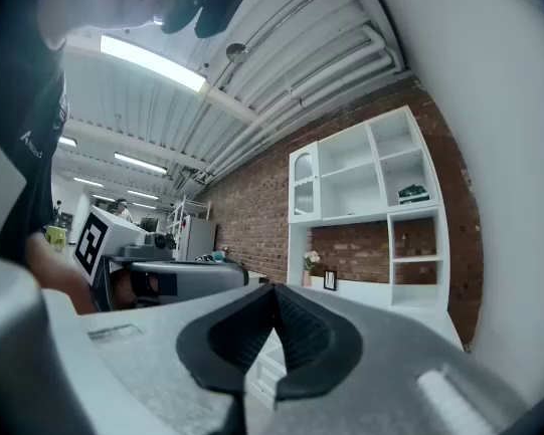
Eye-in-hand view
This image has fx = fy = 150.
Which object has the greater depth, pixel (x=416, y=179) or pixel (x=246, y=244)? pixel (x=246, y=244)
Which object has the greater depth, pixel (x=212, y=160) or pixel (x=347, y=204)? pixel (x=212, y=160)
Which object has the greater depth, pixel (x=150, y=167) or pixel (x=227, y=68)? pixel (x=150, y=167)
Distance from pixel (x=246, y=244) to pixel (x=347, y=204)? 1.53 meters
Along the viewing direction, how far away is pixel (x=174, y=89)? 1.52 meters
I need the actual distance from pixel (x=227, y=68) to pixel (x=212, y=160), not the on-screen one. 2.33 meters
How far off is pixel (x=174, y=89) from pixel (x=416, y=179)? 2.93 meters
